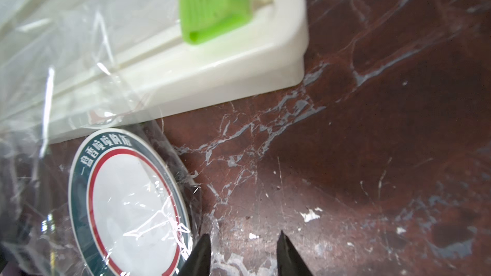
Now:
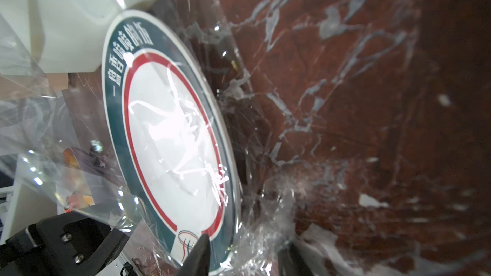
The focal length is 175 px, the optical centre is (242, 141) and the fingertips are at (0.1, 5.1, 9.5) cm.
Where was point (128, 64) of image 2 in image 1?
[103, 152]
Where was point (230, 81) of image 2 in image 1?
[186, 174]
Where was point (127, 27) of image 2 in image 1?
[112, 135]
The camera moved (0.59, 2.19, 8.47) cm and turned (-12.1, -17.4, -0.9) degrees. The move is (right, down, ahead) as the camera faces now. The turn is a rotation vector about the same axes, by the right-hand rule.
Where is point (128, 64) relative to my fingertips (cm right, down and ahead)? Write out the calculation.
Match in image 1: (103, 152)
Lens distortion: small, but non-square pixels can throw off triangulation
Depth by eye ≈ 13.4 cm
Right of the camera ≈ -8.8 cm
Down from the camera ≈ -5.5 cm
Offset = (right, down, depth) - fingertips = (-8.8, -5.5, 13.4) - (0.1, 5.1, 9.5) = (-8.9, -10.6, 3.9) cm
Between the fingers? no
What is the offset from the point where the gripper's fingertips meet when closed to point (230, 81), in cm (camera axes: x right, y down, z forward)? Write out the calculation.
Match in image 1: (186, 174)
Lens distortion: small, but non-square pixels can throw off triangulation
Depth by eye ≈ 9.2 cm
Right of the camera ≈ -0.6 cm
Down from the camera ≈ -3.0 cm
Offset = (right, down, depth) - fingertips = (-0.6, -3.0, 9.2) - (0.1, 5.1, 9.5) = (-0.7, -8.1, -0.3) cm
Between the fingers? no
